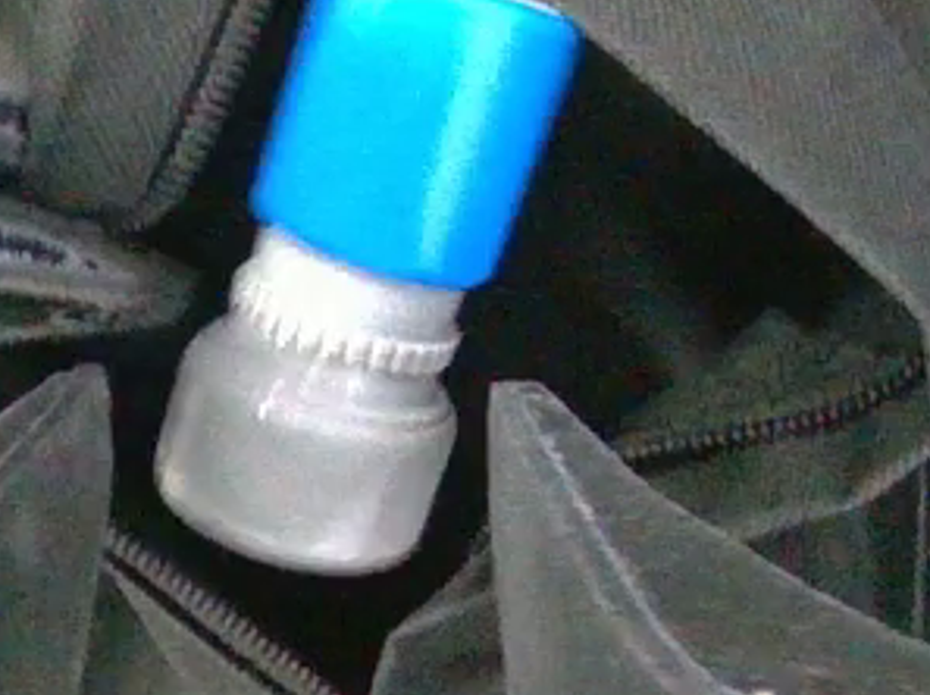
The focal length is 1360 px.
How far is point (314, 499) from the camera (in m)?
0.144
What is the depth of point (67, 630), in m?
0.125
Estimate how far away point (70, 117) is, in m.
0.149
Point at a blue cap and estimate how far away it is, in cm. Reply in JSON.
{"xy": [427, 76], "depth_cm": 14.0}
